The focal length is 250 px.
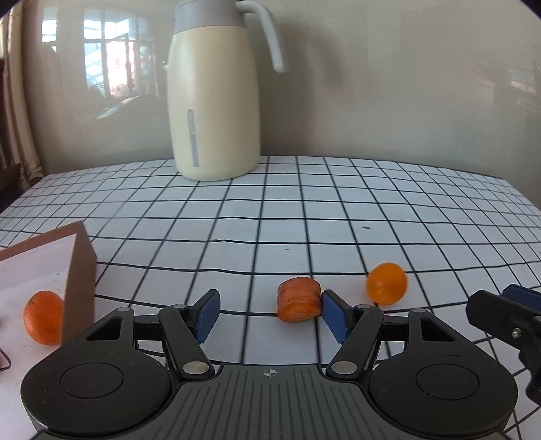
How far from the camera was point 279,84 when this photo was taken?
38.5 cm

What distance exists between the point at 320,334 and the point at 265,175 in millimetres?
256

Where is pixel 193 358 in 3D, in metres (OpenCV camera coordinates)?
(-0.022, 0.036, 0.064)

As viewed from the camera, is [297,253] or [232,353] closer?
[232,353]

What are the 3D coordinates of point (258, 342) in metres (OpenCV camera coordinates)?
(-0.008, 0.070, 0.154)

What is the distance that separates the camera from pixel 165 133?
0.441m

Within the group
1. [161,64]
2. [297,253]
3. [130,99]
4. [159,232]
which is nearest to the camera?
[297,253]

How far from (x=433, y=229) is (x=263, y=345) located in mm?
231

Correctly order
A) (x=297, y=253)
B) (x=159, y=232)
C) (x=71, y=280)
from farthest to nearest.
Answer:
(x=159, y=232) > (x=297, y=253) > (x=71, y=280)

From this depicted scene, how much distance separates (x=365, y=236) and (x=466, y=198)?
238mm

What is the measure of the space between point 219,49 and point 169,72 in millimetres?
79

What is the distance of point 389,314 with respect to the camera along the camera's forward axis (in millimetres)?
166

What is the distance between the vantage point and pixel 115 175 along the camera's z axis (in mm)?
390

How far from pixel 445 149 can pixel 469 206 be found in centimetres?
19.6

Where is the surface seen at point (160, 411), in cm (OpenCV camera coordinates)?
(-2.5, 4.0, 4.3)

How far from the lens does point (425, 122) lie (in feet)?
1.295

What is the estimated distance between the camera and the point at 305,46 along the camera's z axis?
34.2 cm

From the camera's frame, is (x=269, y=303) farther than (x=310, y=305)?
Yes

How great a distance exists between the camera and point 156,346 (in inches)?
5.59

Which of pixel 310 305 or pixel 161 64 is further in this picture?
pixel 161 64

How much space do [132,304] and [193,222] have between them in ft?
0.385

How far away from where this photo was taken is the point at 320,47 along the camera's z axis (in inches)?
13.42

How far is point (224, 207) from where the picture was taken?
0.290 metres
